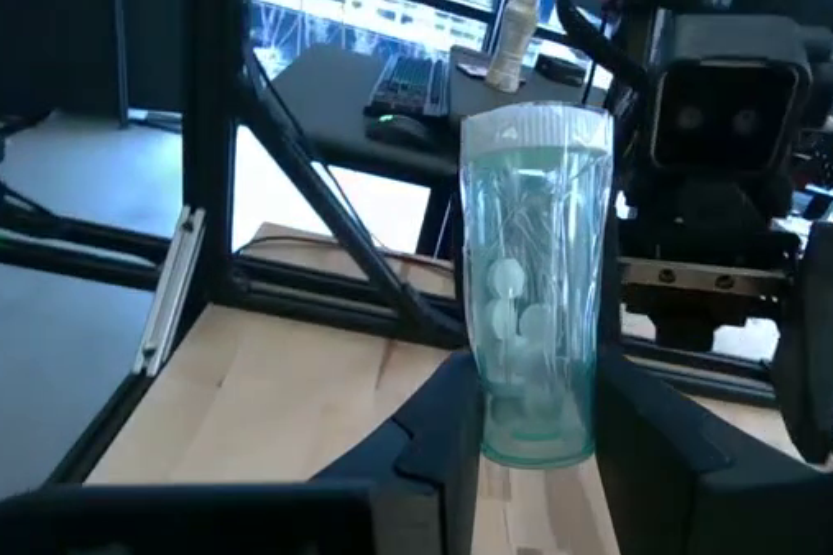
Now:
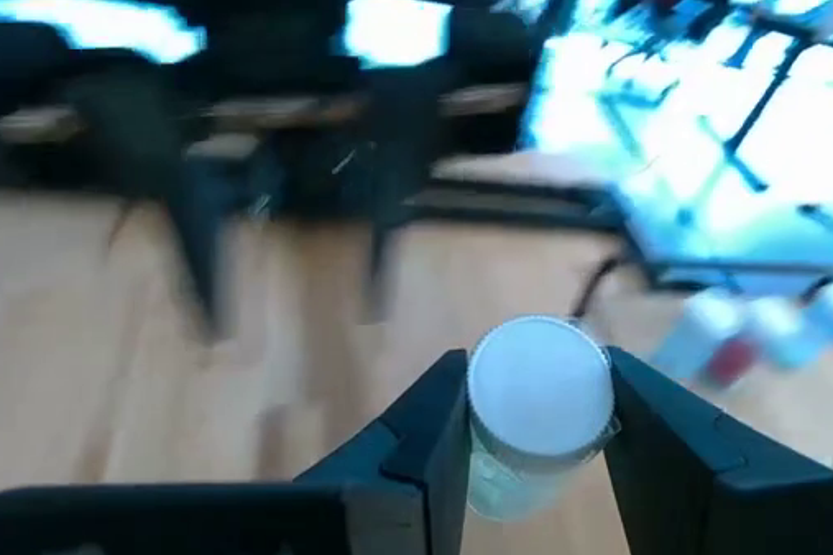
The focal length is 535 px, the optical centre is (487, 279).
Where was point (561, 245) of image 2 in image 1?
[756, 422]
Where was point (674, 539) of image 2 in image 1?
on the gripper
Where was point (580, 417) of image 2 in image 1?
moved
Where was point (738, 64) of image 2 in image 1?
out of view
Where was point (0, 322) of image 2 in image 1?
[317, 435]
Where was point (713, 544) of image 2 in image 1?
on the gripper
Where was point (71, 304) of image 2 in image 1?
[364, 426]
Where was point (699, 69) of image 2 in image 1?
hidden
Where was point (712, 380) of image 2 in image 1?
out of view
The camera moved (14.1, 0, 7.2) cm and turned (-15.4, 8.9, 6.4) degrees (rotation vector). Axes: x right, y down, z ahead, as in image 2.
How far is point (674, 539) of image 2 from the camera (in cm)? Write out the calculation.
In image 1: it moves with the camera, so can't triangulate
Depth by eye ≈ 6.9 cm
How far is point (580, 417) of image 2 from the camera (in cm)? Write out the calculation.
In image 1: it moved, so can't triangulate
Depth by eye ≈ 8.9 cm
